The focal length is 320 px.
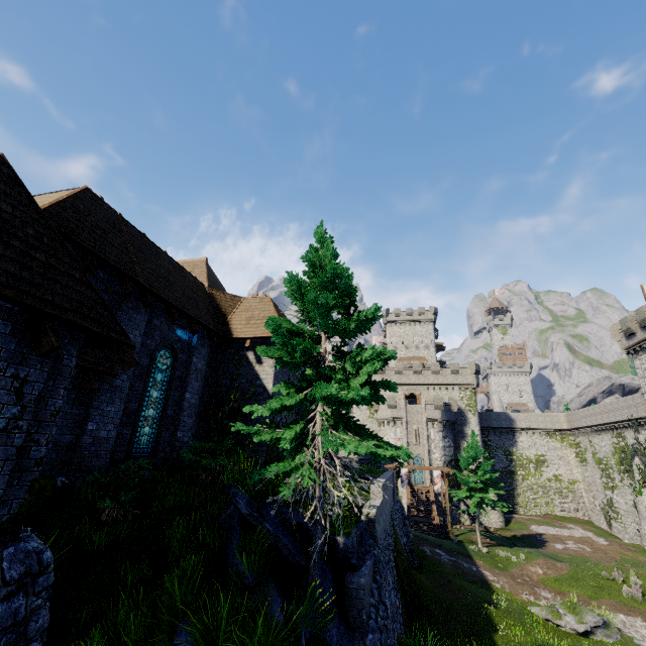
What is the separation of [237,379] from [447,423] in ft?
142

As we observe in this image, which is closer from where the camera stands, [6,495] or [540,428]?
[6,495]

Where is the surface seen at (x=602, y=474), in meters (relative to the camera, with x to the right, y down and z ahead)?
(39.26, 21.37, 45.44)

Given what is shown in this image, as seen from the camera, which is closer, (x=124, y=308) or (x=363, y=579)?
(x=363, y=579)

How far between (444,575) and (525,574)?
929cm

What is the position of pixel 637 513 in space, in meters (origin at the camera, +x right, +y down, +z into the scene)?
(36.38, 22.02, 37.38)

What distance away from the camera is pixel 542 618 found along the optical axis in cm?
2025

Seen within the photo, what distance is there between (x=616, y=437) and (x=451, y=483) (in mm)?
21741

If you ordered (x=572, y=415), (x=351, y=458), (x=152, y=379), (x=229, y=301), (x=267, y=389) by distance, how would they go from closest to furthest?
(x=152, y=379), (x=267, y=389), (x=229, y=301), (x=351, y=458), (x=572, y=415)

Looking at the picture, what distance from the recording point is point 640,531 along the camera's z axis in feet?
120

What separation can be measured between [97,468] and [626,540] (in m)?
59.7

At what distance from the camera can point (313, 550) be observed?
7566mm

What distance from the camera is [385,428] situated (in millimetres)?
51250

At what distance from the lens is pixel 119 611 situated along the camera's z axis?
6.02 metres

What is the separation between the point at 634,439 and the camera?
125 feet

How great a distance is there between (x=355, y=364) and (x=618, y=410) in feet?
162

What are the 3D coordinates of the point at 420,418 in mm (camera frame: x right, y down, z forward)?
(14899, 14590, 49406)

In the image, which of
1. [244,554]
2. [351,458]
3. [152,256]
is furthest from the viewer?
[351,458]

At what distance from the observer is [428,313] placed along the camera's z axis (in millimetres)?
69375

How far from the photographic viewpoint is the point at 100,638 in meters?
5.79

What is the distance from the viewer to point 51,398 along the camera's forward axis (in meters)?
5.40

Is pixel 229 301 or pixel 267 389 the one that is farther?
pixel 229 301

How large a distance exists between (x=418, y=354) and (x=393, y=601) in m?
57.6
